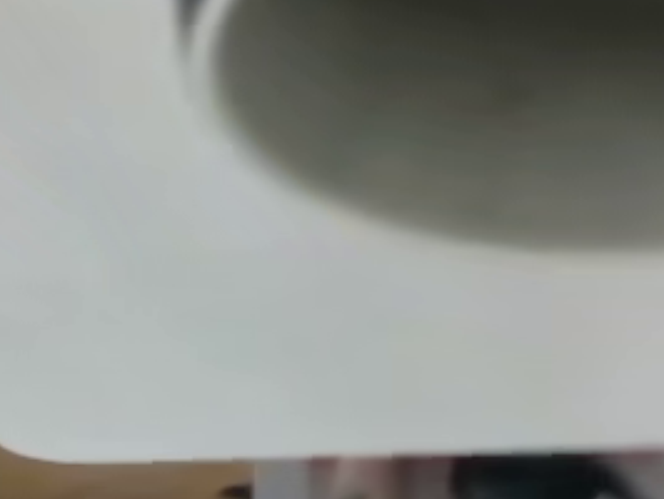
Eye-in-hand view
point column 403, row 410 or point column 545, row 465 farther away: point column 545, row 465
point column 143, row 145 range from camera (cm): 35
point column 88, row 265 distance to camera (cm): 43
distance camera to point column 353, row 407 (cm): 57
